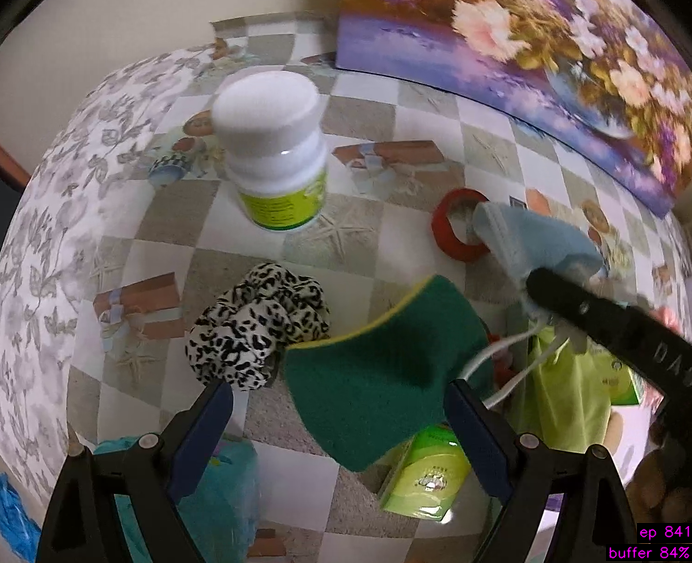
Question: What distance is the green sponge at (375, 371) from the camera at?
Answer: Maybe 12.0 cm.

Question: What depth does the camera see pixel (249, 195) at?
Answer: 14.3 cm, roughly.

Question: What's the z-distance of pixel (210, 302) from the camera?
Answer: Roughly 18.0 cm.

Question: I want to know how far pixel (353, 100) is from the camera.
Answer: Around 24.1 cm.

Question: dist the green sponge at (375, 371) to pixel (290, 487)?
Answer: Just about 11.0 cm.

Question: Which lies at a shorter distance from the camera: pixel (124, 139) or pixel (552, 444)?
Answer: Pixel (552, 444), it seems.

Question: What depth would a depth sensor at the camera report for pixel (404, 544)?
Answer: Roughly 13.7 cm.

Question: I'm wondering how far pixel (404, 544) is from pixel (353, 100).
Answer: Around 38.4 cm, point to point.

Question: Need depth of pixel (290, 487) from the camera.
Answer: I'd estimate 14.8 cm.

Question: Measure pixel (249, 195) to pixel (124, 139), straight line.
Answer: ~25.1 cm

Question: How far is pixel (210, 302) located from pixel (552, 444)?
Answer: Around 25.0 cm, point to point.

